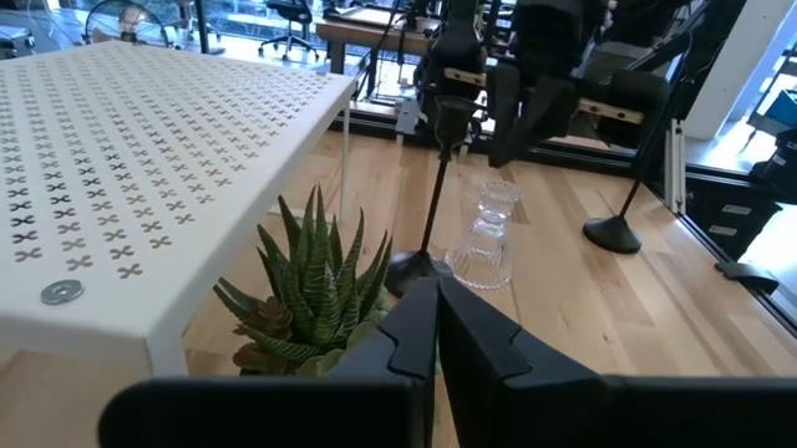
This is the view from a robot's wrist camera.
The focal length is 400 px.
<question>Say the move that gets the fingers lined up with the plant seen at (321, 311). Measure in centimetres. Roughly is fine.</question>
<answer>5 cm left, 6 cm down</answer>
<question>How far ahead of the fingertips, along the approach axis, is the plant seen at (321, 311) (centimetres)? Roughly is fine.</question>
<answer>around 9 cm</answer>
